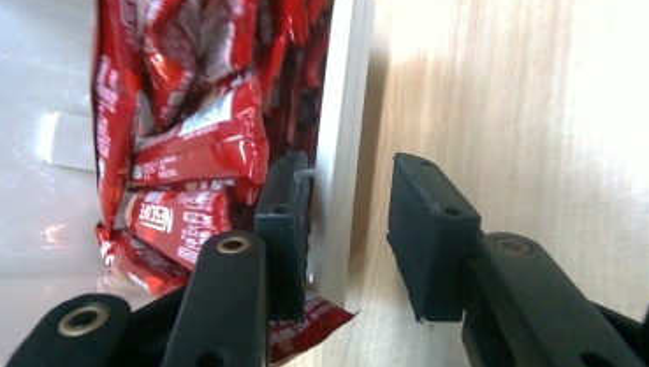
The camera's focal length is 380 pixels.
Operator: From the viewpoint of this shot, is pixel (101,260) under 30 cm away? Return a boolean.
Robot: True
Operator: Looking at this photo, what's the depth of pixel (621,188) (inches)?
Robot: 4.5 in
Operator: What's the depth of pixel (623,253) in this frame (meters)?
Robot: 0.114 m
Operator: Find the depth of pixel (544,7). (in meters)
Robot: 0.130 m
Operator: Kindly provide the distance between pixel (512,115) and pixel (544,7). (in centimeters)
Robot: 3.8 cm
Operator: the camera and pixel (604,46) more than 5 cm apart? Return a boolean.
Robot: True
